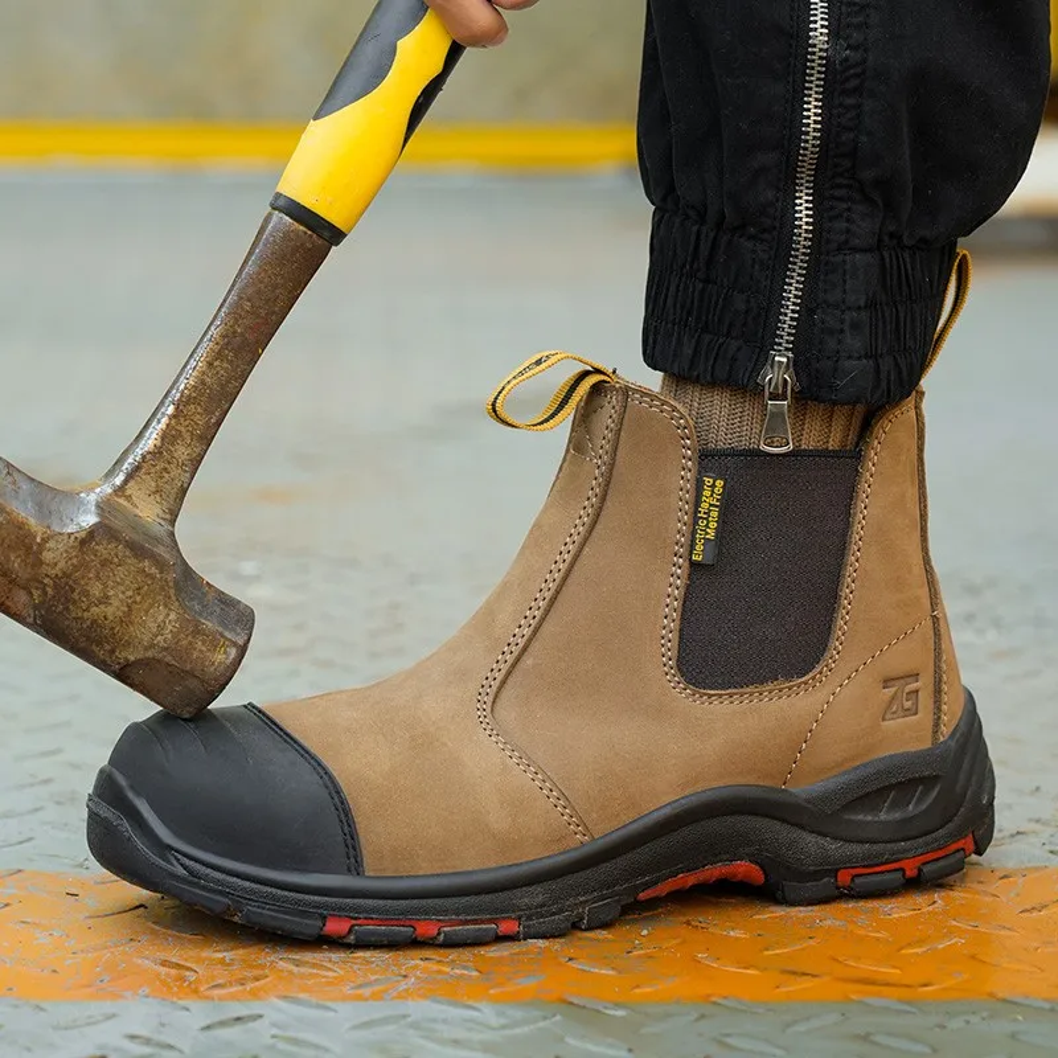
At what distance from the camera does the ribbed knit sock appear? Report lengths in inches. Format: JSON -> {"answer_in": 37.7}
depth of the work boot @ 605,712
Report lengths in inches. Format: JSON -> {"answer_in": 37.6}
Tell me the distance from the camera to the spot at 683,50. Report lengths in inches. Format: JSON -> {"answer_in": 36.9}
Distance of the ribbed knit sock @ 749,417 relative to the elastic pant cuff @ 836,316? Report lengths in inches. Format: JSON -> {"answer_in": 1.9}
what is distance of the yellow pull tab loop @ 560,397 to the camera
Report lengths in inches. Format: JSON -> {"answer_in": 37.8}
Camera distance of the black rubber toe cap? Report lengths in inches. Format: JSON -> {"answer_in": 36.3}
